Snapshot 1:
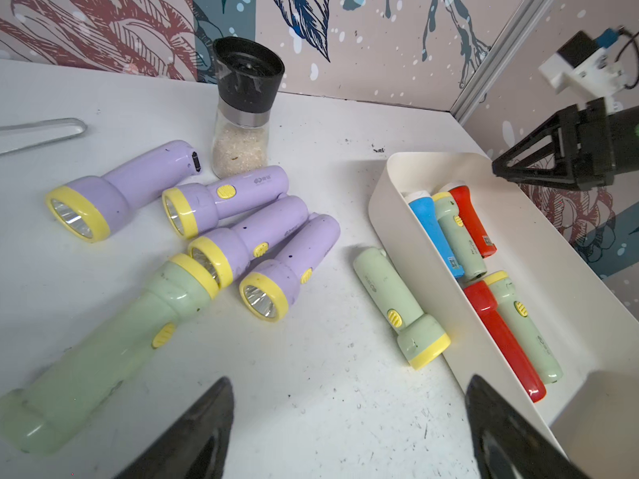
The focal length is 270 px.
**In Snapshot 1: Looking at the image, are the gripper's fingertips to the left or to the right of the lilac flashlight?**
right

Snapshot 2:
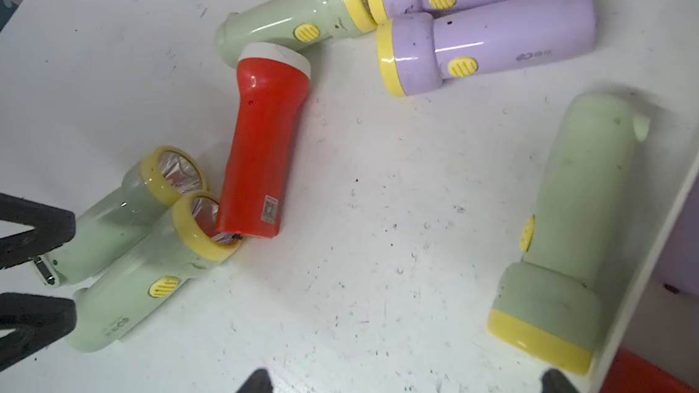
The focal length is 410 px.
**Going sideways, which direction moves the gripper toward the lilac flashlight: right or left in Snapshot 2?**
right

